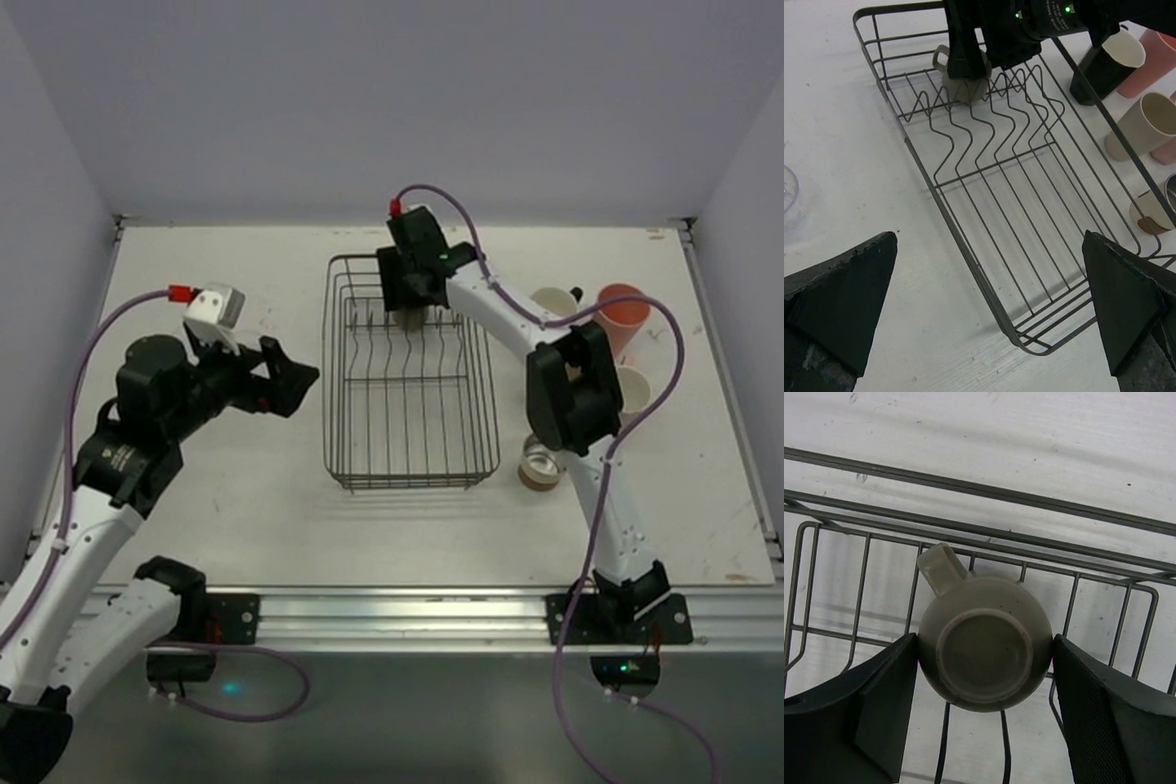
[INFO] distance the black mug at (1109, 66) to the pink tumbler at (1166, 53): 11.2cm
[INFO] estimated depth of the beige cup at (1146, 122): 43.5cm
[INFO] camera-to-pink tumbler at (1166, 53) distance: 48.8cm
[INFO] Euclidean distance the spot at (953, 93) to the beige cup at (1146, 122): 27.5cm
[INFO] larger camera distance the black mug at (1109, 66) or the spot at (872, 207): the black mug at (1109, 66)
